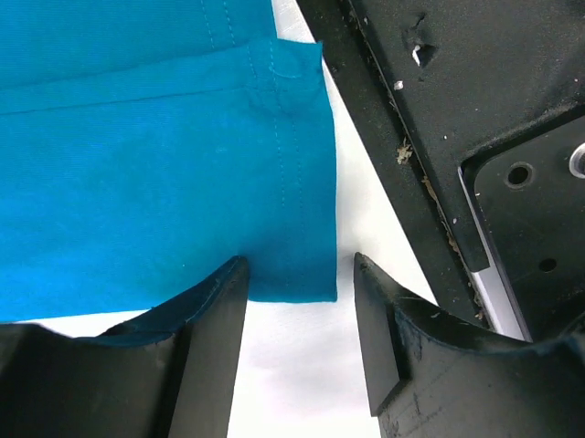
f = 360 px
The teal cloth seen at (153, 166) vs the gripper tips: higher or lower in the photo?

Higher

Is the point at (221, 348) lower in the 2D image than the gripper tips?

Yes

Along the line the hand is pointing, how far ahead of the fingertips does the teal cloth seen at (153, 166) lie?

Approx. 2.1 cm

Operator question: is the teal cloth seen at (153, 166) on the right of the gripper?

No

